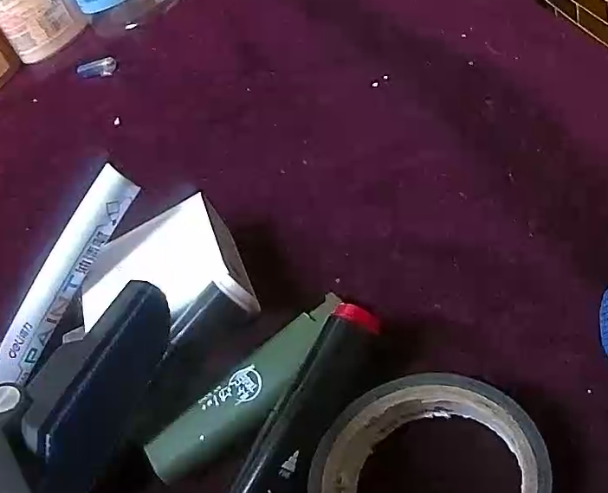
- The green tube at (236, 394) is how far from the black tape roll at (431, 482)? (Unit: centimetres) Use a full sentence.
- In the real scene, the black tape roll at (431, 482) and the green tube at (236, 394) are separated by 6.0 cm, point to point.
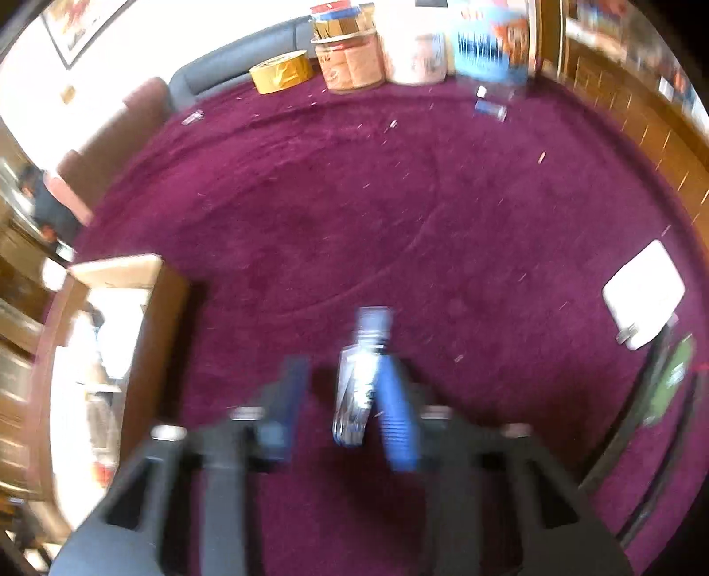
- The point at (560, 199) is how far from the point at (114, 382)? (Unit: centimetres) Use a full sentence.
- In the real scene, the point at (114, 382) and the point at (560, 199) are separated by 35.8 cm, point to point.
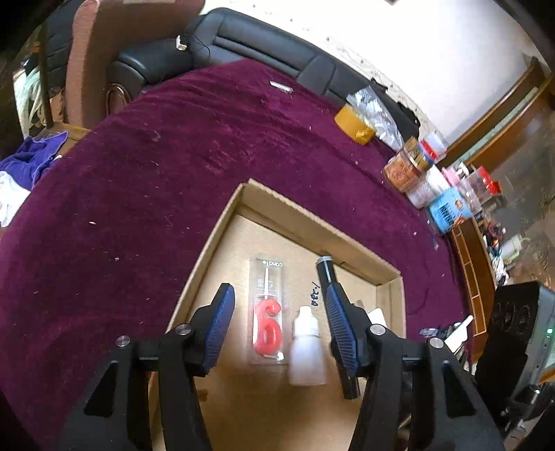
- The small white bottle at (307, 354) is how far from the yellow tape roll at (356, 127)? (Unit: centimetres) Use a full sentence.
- In the real scene, the yellow tape roll at (356, 127) and the small white bottle at (307, 354) are separated by 48.0 cm, point to point.
